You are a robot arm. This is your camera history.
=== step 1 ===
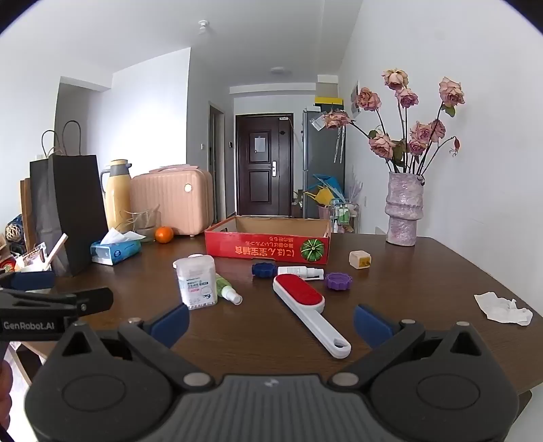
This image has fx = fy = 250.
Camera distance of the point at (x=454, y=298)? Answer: About 0.41 m.
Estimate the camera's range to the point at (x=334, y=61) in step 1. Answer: About 2.75 m.
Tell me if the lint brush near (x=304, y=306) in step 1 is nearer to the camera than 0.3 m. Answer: No.
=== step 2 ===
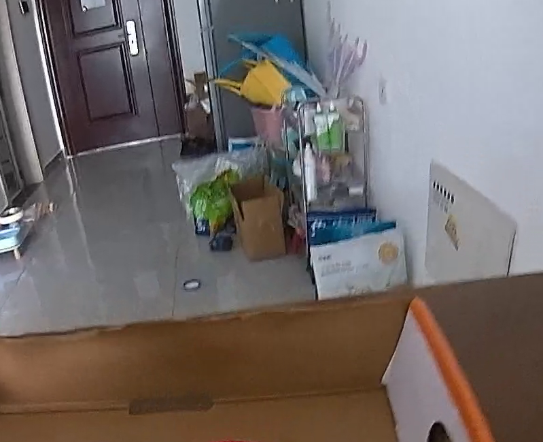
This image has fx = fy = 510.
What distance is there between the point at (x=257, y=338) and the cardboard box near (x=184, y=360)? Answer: About 0.05 m.
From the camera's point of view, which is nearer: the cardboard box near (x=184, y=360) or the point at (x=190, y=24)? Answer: The cardboard box near (x=184, y=360).
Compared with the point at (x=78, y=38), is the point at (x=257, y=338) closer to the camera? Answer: Yes.
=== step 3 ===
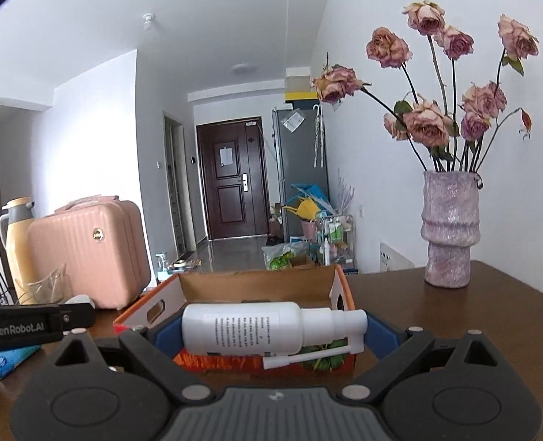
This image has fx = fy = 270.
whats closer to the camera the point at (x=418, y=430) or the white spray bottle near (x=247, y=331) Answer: The point at (x=418, y=430).
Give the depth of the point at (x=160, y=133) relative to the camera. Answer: About 3.19 m.
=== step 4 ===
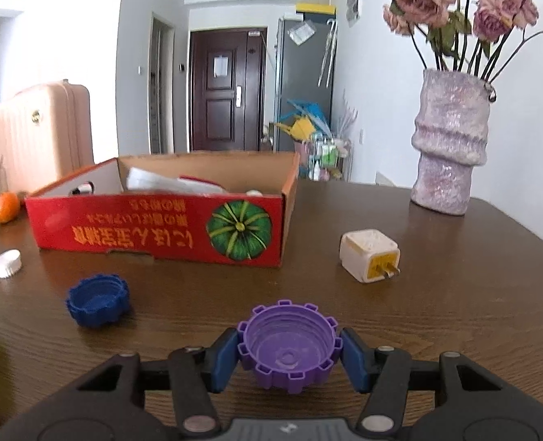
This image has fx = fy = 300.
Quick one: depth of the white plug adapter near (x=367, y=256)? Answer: About 0.24 m.
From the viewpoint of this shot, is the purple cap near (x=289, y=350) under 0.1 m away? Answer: No.
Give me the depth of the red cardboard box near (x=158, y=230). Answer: About 0.27 m.
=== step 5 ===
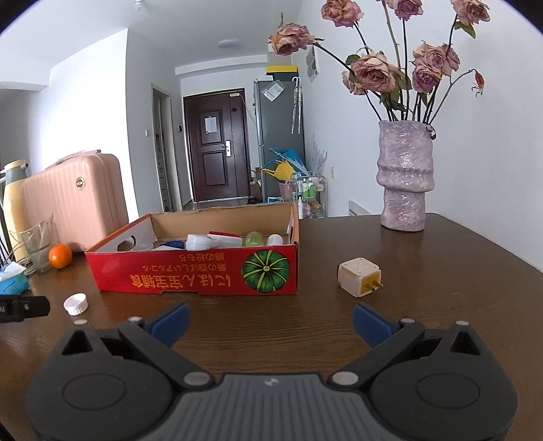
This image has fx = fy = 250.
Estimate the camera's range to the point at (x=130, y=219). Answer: About 2.60 m.
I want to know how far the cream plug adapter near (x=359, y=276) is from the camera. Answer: About 0.29 m.
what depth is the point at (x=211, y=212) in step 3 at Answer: About 4.81 m.
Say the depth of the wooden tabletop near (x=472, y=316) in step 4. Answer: About 0.21 m.
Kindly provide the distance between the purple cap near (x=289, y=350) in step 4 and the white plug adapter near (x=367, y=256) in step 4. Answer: About 0.14 m.
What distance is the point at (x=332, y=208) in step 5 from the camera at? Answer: About 1.88 m.
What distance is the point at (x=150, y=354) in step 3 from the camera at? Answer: About 0.07 m.
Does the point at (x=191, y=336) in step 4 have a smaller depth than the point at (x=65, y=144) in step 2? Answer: Yes.
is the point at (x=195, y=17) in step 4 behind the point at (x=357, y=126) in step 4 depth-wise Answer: Yes.
